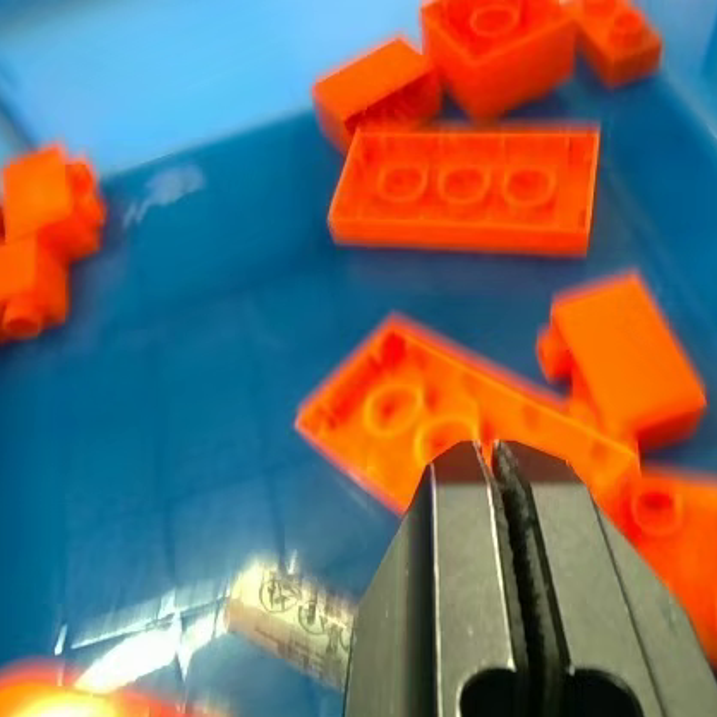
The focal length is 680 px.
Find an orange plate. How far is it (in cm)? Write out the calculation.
Location: (422, 189)
Edges: (337, 191), (594, 191)
Span in the image = 594 - 337 = 257 px
Physical span ≈ 6.5 cm
Distance from the camera = focal length * physical span / span in the image = 680 * 6.5 / 257 = 17.2 cm
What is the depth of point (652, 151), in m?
0.18
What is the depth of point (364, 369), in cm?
14.7
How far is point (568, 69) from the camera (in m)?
0.20
